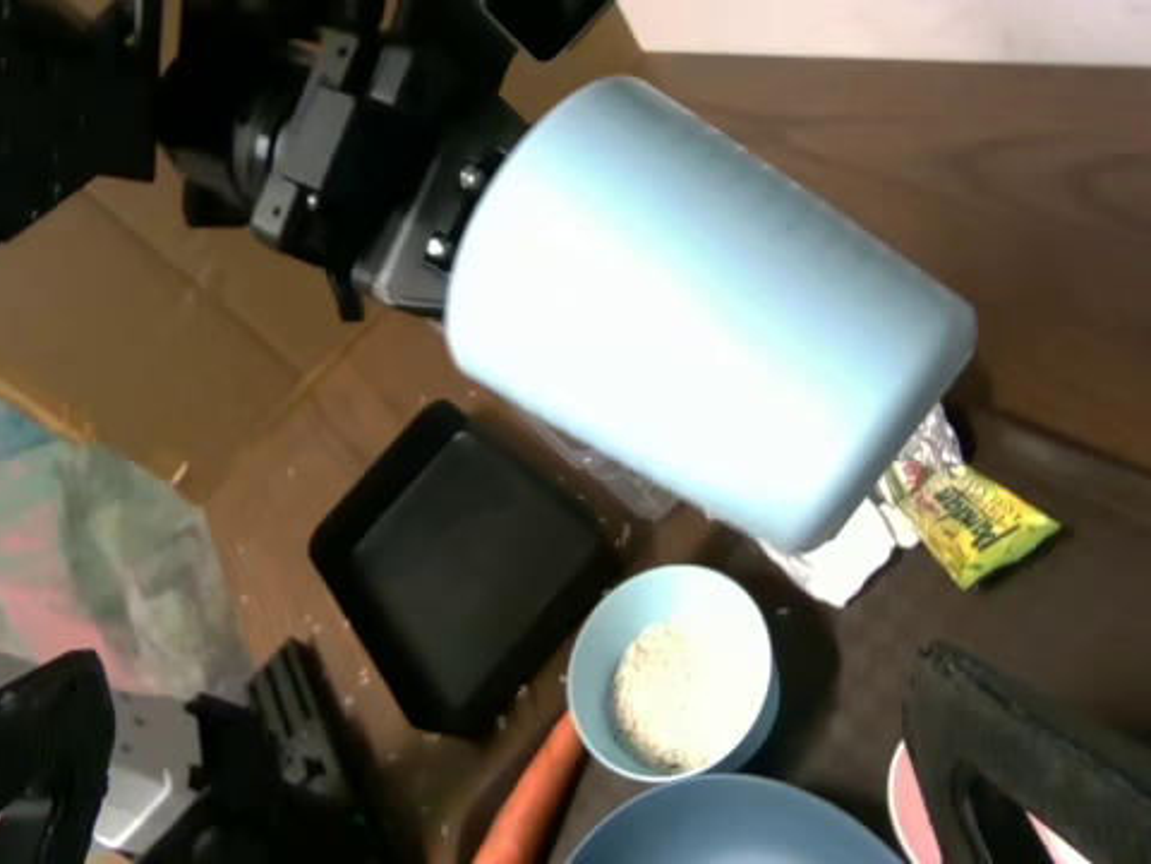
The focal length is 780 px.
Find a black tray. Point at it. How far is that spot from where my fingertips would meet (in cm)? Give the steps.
Where the fingertips would meet: pixel (508, 714), depth ≈ 9.5 cm
Black tray: pixel (466, 562), depth ≈ 62.7 cm
Ahead = object depth - fingertip depth = 62.7 - 9.5 = 53.2 cm
Right of the fingertips ≈ -3.5 cm
Down from the fingertips ≈ 7.4 cm
Straight-line distance = √(ahead² + right² + down²) = √(53.2² + (-3.5)² + 7.4²) = 53.8 cm
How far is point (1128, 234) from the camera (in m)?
0.467
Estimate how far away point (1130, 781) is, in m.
0.063
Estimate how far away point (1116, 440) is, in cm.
40.3
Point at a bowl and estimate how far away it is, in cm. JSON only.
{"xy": [679, 591], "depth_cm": 45.3}
